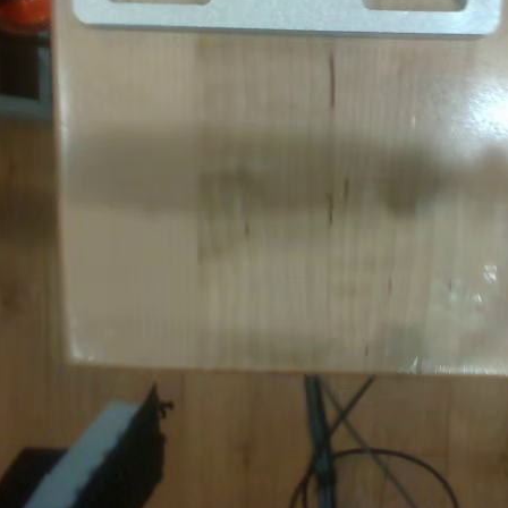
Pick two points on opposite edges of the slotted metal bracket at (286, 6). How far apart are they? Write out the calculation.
Actual span ≈ 12.9 cm
Opposite edges: (73, 6), (501, 6)
Apparent span = 501 − 73 = 428 px
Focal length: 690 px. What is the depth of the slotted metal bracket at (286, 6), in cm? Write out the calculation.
Depth = focal length × actual span ÷ apparent span = 690 × 12.9 ÷ 428 = 20.8 cm
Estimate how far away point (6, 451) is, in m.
1.092
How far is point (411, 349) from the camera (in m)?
0.233
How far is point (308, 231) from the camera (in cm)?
22.6
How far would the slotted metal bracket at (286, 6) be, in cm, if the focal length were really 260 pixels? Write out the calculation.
Depth = focal length × actual span ÷ apparent span = 260 × 12.9 ÷ 428 = 7.8 cm
